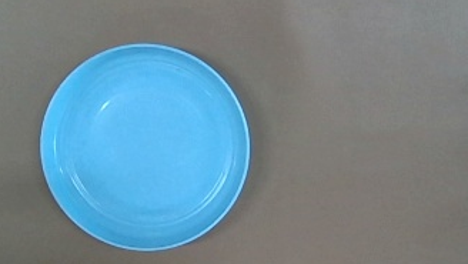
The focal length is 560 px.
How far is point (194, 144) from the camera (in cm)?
54.3
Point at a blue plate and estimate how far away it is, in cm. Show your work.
Position in the image: (146, 130)
Opposite edges: (40, 147), (248, 147)
Size in pixels = 248 - 40 = 208 px
Physical size: about 19.7 cm
Depth = focal length * physical size / size in pixels = 560 * 19.7 / 208 = 53.0 cm
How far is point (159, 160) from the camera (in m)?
0.55
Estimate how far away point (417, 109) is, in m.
0.55
